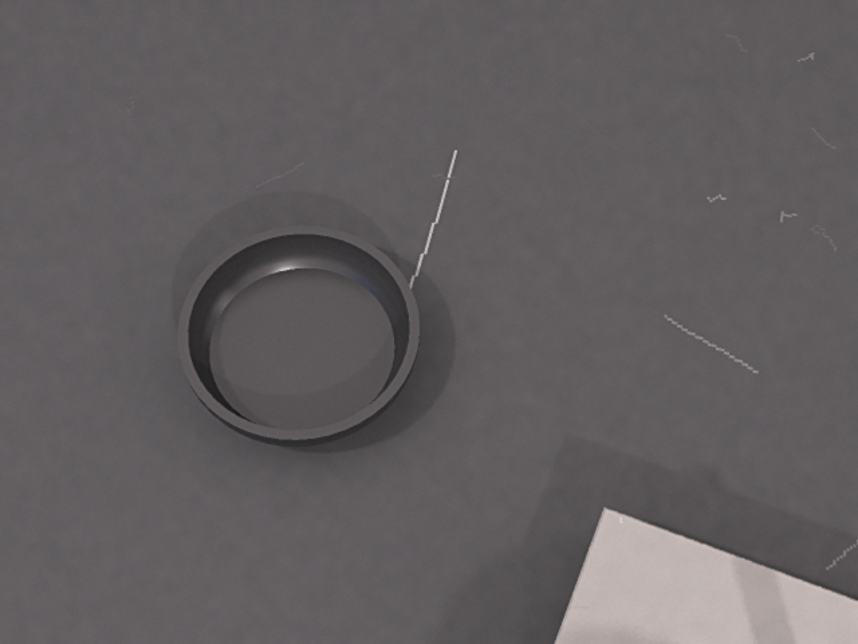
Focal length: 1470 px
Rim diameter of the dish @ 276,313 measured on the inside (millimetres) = 50
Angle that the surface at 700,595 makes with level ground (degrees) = 0
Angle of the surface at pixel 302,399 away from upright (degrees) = 90
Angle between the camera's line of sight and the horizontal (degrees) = 62
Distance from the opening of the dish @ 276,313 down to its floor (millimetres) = 10
